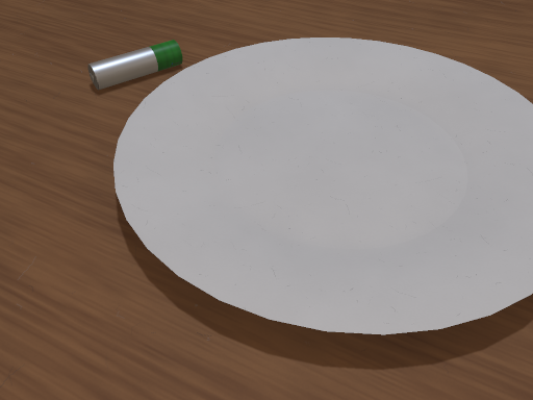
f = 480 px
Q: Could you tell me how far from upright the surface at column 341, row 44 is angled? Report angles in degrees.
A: 78
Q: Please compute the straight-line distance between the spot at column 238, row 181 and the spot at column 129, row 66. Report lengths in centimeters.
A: 13.8
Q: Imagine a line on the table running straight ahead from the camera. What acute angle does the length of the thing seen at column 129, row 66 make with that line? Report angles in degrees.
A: 56
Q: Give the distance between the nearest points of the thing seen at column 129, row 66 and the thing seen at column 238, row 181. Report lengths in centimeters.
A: 2.8
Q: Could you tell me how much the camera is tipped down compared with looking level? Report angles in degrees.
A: 44
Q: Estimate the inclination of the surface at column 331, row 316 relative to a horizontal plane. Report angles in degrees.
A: 13
